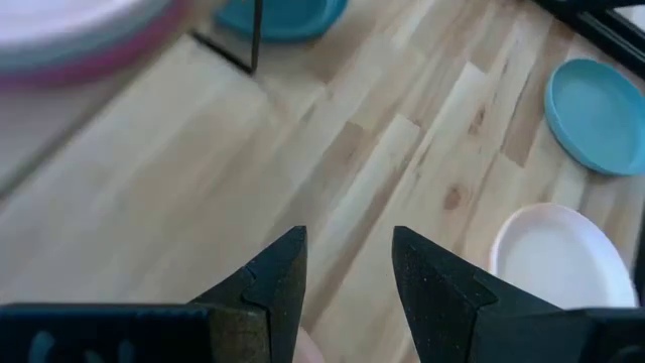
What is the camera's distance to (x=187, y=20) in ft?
0.68

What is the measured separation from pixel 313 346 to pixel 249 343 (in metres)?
0.28

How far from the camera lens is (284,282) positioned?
69 millimetres

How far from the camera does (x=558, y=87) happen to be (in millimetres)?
479

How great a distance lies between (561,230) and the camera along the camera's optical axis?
15.76 inches

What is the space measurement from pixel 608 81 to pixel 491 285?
627 millimetres

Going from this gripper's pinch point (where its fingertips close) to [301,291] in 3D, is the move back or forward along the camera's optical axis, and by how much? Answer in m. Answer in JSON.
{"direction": "back", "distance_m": 0.018}

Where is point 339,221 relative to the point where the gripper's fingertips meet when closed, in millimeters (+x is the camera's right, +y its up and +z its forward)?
(5, -19, 232)

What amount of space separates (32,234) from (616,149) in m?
0.70

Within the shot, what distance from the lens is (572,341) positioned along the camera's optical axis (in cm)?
4.0

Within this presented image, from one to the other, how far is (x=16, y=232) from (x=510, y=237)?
0.49m

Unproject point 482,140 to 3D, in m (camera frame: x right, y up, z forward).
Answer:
(0.203, 0.057, 0.419)

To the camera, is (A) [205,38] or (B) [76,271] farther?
(A) [205,38]

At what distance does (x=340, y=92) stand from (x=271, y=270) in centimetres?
34.4

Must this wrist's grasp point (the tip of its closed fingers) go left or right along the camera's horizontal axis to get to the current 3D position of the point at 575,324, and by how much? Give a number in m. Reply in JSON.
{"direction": "right", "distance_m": 0.021}

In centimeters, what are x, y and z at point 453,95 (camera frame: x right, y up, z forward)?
(17.0, 11.9, 43.2)

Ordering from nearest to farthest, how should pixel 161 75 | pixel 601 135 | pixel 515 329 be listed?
1. pixel 515 329
2. pixel 161 75
3. pixel 601 135

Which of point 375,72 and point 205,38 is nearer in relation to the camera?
point 205,38

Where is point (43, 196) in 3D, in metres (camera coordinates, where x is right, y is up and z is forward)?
(-0.247, -0.010, 0.284)

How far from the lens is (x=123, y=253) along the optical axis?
28.5 cm

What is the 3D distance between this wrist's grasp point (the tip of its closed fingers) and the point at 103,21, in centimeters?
16.4

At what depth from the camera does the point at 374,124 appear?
388 millimetres

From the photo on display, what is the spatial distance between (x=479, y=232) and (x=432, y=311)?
339 millimetres

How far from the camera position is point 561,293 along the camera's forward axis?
1.230 feet

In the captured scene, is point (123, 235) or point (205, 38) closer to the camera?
point (123, 235)

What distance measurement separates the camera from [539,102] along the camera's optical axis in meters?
0.47

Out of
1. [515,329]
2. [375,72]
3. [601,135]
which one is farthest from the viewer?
[601,135]
